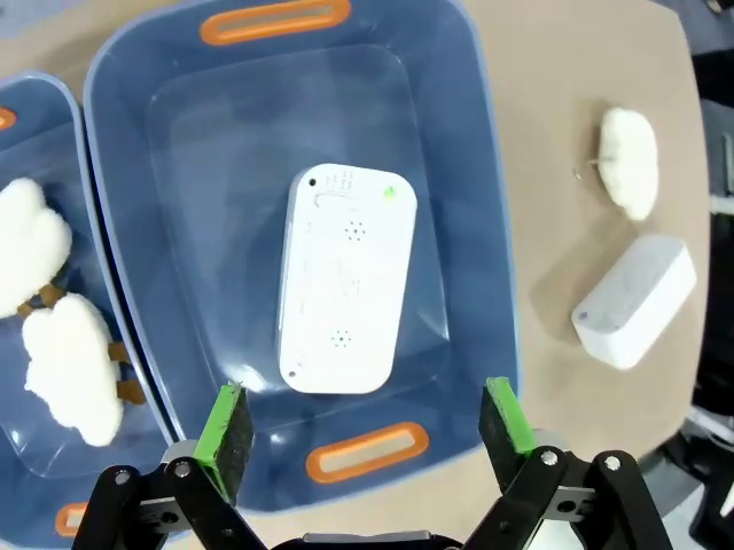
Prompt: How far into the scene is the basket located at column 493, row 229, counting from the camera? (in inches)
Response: Around 8.9 inches.

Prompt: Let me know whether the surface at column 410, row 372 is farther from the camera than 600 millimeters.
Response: No.

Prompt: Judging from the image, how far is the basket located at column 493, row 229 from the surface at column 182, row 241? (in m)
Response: Roughly 0.196 meters.

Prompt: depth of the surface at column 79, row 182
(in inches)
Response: Roughly 9.0 inches from the viewpoint.

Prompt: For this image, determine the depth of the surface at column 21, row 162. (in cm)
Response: About 20.9 centimeters.

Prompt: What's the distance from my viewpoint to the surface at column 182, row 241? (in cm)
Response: Looks like 25.7 centimeters.

